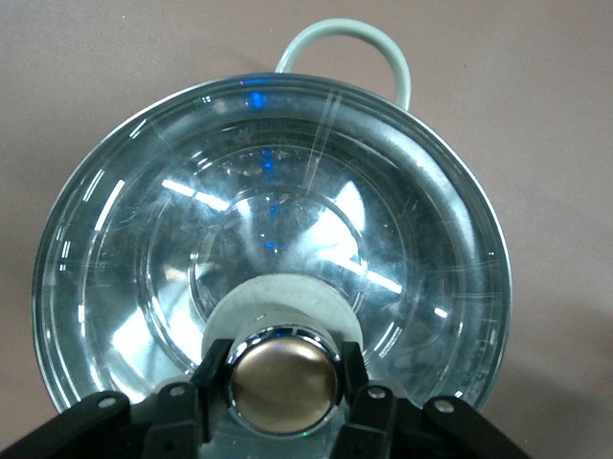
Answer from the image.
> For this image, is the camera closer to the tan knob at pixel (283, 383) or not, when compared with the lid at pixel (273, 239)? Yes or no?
Yes.
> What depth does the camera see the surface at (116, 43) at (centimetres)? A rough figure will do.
About 28 centimetres.
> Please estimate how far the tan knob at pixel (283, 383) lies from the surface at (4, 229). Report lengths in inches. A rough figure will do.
About 12 inches.
